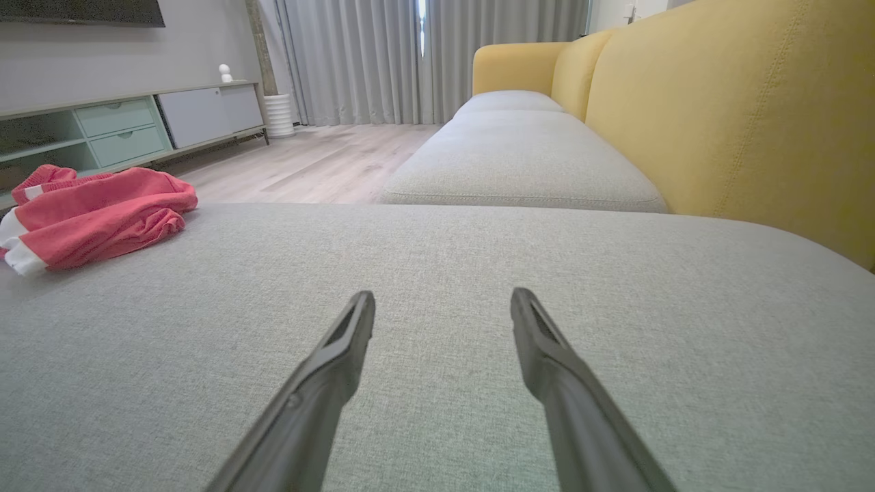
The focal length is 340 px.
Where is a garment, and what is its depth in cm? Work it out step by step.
Position in the image: (88, 216)
Edge pixels: (91, 175), (103, 261)
Apparent span = √((103 − 91)² + (261 − 175)²) = 87 px
Physical span ≈ 9.4 cm
Distance from the camera = focal length × physical span / apparent span = 340 × 9.4 / 87 = 36.7 cm
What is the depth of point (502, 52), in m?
2.46
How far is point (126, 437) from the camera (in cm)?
18.4
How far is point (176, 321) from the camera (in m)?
0.26
